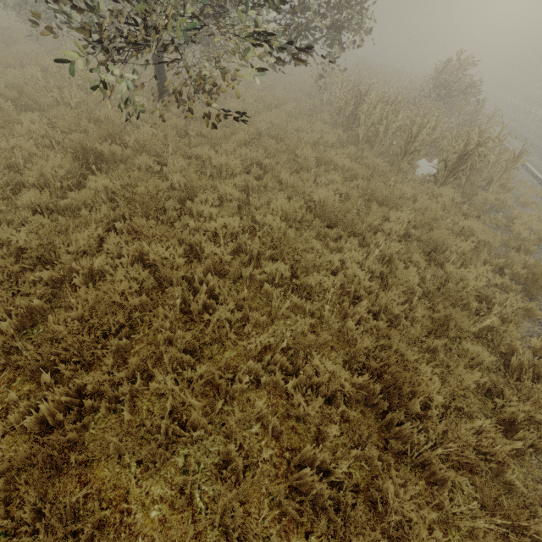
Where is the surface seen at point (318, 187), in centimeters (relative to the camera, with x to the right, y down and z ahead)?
(120, -212, 690)

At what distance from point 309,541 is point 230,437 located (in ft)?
3.51

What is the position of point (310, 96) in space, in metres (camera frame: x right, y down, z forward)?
(2.16, -9.61, 14.89)

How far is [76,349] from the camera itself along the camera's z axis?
289 cm

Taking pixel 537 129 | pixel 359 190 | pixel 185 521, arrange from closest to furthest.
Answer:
pixel 185 521 < pixel 359 190 < pixel 537 129

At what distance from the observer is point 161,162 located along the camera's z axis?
6.66 metres

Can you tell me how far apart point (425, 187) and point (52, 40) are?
20019 mm

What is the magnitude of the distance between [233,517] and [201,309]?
2165mm

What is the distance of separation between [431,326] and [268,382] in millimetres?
2753

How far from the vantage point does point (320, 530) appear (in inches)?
94.8

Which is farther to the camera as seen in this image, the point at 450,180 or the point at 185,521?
the point at 450,180

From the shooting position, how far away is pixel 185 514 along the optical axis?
91.7 inches

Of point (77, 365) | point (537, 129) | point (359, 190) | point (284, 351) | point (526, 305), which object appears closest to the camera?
point (77, 365)

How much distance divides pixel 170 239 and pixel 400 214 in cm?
487

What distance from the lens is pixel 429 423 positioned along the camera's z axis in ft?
9.51

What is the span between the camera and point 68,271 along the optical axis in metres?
3.68

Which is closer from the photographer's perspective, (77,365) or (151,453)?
(151,453)

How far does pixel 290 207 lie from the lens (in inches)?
211

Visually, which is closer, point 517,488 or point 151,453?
point 151,453

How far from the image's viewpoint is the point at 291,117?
11.9 metres

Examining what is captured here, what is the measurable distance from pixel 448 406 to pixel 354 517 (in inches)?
75.5

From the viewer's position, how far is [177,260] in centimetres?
375

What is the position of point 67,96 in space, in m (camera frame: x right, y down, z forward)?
(-5.68, -4.88, 7.55)
